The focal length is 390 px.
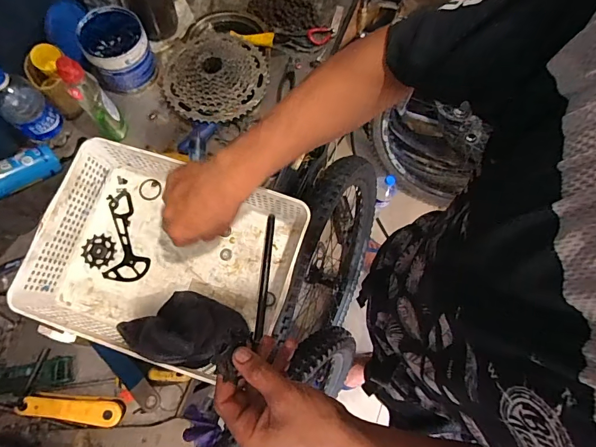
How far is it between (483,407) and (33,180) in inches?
25.69

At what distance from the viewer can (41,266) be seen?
1.709ft

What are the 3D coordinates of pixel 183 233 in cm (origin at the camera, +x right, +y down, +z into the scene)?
(-13.0, 1.1, 44.6)

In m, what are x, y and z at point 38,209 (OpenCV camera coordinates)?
(-0.396, -0.021, 0.598)

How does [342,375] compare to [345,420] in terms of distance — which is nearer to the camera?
[345,420]

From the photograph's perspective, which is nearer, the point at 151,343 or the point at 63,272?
the point at 151,343

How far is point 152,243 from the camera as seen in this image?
0.581 meters

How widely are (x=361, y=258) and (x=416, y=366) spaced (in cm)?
96.8

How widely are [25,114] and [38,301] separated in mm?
270

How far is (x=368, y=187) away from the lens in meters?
1.127

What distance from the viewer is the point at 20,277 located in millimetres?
494

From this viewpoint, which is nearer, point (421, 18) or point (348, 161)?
point (421, 18)

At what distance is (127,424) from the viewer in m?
0.529

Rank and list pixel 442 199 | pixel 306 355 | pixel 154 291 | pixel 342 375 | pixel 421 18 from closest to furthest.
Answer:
pixel 421 18 → pixel 154 291 → pixel 306 355 → pixel 342 375 → pixel 442 199

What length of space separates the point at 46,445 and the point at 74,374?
89 millimetres

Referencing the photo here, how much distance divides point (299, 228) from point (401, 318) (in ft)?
0.657

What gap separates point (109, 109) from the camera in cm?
62.0

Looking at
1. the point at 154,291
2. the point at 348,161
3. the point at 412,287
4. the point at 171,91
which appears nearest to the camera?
the point at 412,287

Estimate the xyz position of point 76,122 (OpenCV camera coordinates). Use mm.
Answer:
(-389, -177, 688)

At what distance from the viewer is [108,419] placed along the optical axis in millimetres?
510

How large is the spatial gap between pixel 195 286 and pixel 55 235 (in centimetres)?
19.8

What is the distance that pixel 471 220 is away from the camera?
1.110ft

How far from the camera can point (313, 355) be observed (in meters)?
0.827
